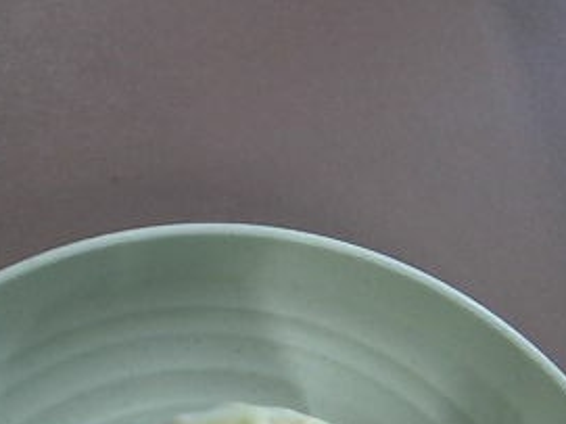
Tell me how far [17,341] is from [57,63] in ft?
0.254

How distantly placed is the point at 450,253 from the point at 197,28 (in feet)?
0.301

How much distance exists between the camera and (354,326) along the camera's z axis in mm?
242

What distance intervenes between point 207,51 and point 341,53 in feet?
0.125

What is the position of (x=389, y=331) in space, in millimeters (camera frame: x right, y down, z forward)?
(26, 29, 243)

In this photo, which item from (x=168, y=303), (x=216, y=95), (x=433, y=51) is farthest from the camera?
(x=433, y=51)

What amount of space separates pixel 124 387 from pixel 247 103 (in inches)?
3.33

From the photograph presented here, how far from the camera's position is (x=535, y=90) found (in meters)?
0.292

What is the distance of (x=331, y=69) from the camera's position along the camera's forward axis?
274 millimetres

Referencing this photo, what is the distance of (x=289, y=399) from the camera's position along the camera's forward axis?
241mm

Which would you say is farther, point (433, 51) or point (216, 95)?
point (433, 51)

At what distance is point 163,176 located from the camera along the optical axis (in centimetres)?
25.1

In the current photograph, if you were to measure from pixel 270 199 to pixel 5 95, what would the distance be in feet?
0.244

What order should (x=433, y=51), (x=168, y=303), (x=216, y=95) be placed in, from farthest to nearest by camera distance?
(x=433, y=51) → (x=216, y=95) → (x=168, y=303)

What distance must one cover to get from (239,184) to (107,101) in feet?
0.134

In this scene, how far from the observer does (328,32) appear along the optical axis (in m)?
0.276

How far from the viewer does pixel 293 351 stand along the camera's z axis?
24.1cm

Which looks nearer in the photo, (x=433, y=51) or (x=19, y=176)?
(x=19, y=176)

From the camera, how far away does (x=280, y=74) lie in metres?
0.269

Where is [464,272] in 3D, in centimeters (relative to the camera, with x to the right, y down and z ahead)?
(4.9, 1.7, 27.1)

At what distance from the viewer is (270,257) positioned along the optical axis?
0.758ft

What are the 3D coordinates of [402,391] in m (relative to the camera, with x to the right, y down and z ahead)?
(0.030, 0.045, 0.246)
